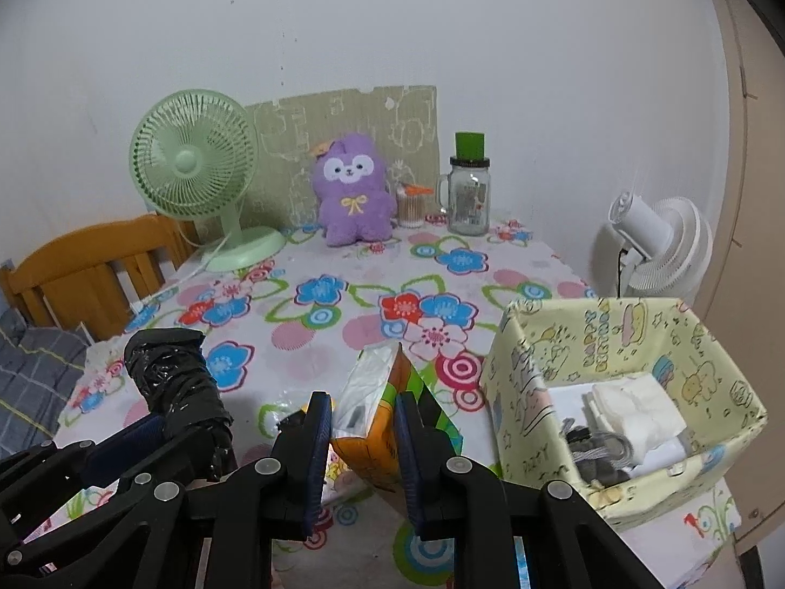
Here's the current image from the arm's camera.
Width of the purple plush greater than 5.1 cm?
yes

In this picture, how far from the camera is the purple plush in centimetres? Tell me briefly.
Its depth is about 54.7 cm.

